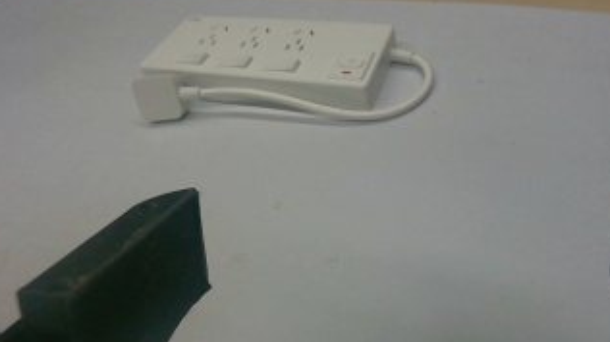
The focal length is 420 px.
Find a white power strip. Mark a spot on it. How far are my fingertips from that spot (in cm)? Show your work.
Where the fingertips would meet: at (401, 199), depth ~ 11.2 cm
White power strip: at (302, 64), depth ~ 33.9 cm
Ahead = object depth - fingertip depth = 33.9 - 11.2 = 22.7 cm
Right of the fingertips ~ -6.2 cm
Down from the fingertips ~ -9.6 cm
Total distance = sqrt(ahead**2 + right**2 + down**2) = sqrt(22.7**2 + (-6.2)**2 + (-9.6)**2) = 25.4 cm
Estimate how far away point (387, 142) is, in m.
0.307
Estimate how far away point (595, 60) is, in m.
0.340
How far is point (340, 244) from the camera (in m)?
0.254
